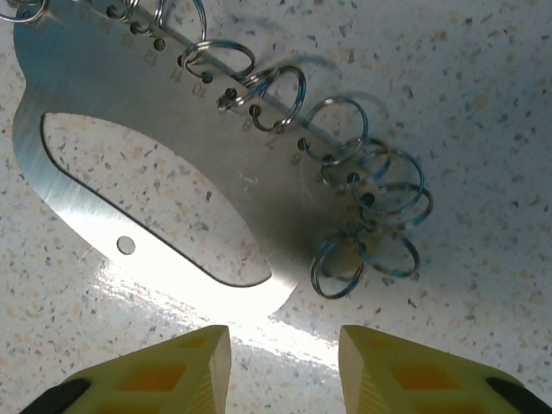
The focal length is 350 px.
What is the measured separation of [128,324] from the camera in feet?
0.468

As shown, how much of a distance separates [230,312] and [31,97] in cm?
11.1

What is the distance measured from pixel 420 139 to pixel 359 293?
0.058 m

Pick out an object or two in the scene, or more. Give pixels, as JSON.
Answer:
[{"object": "keyring", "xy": [220, 59]}, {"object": "wire rings", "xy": [376, 185]}]

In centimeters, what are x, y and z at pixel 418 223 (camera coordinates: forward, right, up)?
(12.1, 4.9, -0.6)

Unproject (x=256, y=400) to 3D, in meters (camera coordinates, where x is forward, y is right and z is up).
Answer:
(0.140, -0.008, -0.078)

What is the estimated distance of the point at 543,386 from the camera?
0.406 feet

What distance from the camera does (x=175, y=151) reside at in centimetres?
12.8

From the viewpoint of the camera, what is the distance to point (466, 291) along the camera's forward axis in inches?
4.82

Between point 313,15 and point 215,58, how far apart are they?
36mm

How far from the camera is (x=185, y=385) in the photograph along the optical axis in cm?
6.3

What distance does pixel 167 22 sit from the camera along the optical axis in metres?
0.122

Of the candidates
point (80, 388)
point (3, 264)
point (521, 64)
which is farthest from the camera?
point (3, 264)

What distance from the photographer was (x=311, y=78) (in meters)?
0.119

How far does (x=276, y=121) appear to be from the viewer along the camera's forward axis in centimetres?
12.0

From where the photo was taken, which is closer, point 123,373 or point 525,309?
point 123,373

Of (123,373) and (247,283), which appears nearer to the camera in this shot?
(123,373)

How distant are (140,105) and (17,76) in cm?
5.1
